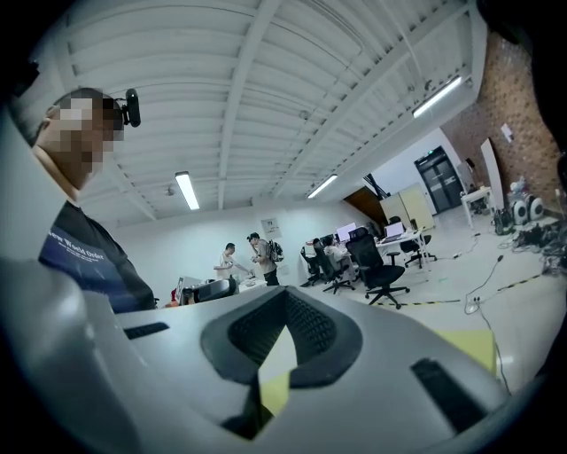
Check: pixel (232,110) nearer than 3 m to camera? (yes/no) yes
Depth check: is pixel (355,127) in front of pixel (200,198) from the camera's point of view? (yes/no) yes
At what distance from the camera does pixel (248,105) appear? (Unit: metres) 1.22
